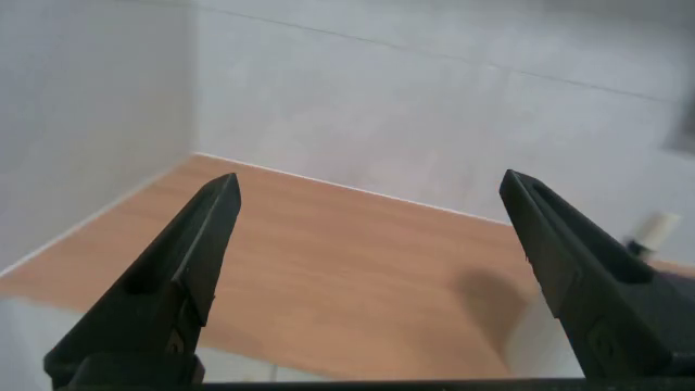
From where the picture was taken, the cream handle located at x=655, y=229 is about 925 mm away.
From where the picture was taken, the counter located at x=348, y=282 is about 686 mm away.
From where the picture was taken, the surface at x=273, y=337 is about 543 mm away.
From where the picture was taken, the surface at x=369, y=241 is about 824 mm away.
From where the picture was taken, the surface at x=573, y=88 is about 814 mm away.
